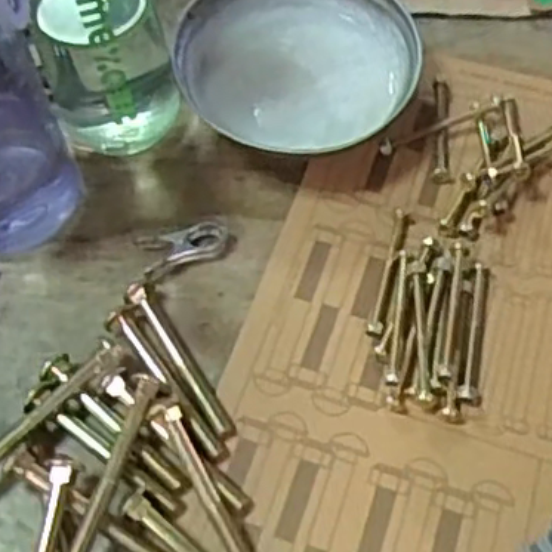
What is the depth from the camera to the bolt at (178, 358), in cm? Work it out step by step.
Edge pixels: (134, 283), (234, 434)
True size across the line of sight ≈ 9.3 cm
Apparent size = √((234 - 134)² + (434 - 283)²) = 181 px
Focal length ≈ 870 px
Depth = focal length · true size / apparent size = 870 · 9.3 / 181 = 44.7 cm
